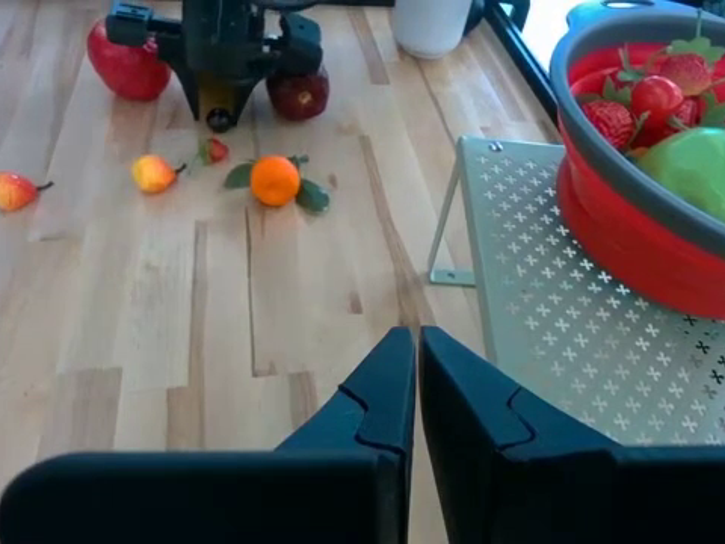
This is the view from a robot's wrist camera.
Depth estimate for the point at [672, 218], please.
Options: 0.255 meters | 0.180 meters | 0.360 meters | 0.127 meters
0.180 meters
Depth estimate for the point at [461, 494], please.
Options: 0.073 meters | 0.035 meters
0.073 meters
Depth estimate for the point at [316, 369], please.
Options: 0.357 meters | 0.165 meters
0.357 meters
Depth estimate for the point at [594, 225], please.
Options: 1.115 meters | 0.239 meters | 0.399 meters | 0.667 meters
0.239 meters
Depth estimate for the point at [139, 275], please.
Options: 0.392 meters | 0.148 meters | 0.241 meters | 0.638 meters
0.392 meters
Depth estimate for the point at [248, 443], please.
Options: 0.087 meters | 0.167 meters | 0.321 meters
0.321 meters
